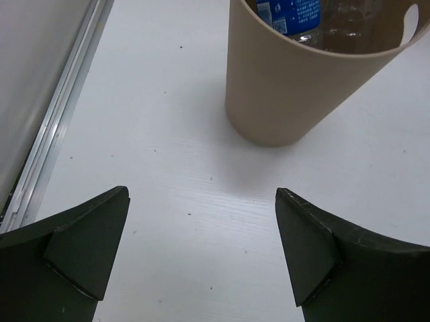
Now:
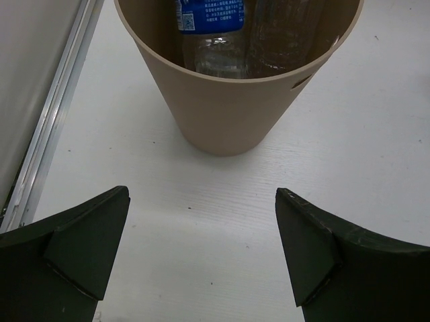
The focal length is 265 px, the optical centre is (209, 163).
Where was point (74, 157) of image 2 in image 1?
[75, 165]
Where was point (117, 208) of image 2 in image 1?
on the gripper
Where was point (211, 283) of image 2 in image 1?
[211, 288]
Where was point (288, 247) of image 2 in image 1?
on the gripper
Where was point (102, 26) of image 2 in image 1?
[105, 41]
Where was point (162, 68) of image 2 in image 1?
moved
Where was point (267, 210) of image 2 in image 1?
[264, 216]
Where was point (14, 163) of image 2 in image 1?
[14, 170]
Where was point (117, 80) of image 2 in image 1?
[119, 91]
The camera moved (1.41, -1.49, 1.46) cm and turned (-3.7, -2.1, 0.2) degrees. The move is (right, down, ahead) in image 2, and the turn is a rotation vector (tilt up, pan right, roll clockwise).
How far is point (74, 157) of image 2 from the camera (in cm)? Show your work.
In image 1: (75, 165)
Lens distortion: small
With the camera's turn undone = (75, 165) rotated by (3.7, 2.1, -0.2) degrees = (87, 148)
Disparity in x = 87 - 74 = 13 px
Pixels from centre = 87 - 209 = -122 px
Depth = (focal length · move right - pixels from centre · move ahead) / disparity = (265 · 1.41 - (-122) · 1.46) / 13 = (373.65 - (-178.12)) / 13 = 551.77 / 13 = 42.4 cm
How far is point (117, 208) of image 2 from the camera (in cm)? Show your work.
In image 1: it moves with the camera, so can't triangulate
Depth ≈ 13.4 cm
